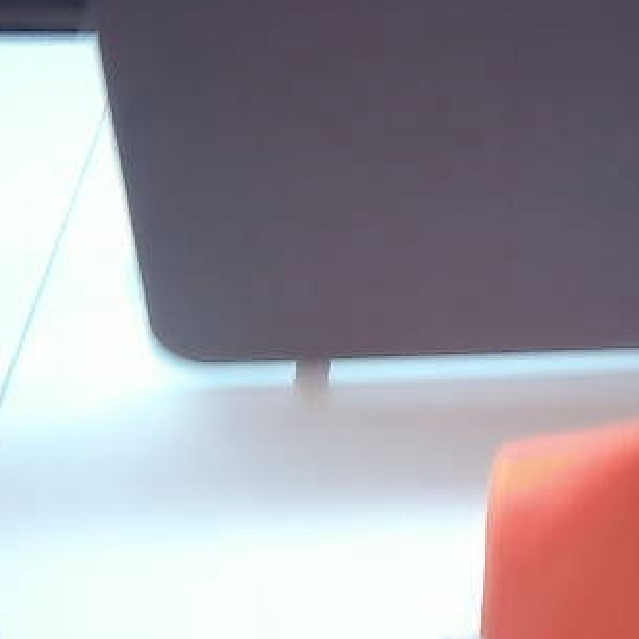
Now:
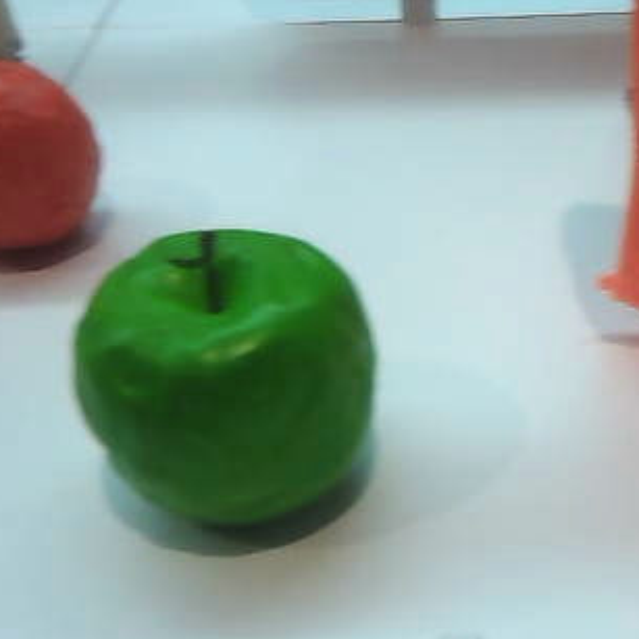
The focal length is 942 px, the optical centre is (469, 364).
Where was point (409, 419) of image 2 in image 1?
out of view
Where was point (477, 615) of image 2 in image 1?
out of view
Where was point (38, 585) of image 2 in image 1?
out of view
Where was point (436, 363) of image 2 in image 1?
out of view
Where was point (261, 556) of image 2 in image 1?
out of view
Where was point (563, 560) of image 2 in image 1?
out of view
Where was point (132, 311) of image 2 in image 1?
out of view
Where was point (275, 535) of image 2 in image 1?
out of view
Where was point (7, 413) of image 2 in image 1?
out of view
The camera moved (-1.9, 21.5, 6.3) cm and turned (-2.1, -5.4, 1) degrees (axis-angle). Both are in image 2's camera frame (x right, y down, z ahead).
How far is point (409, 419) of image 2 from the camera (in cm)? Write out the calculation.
In image 1: out of view, so can't triangulate
Depth ≈ 30.8 cm
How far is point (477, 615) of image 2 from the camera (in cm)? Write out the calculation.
In image 1: out of view, so can't triangulate
Depth ≈ 24.7 cm
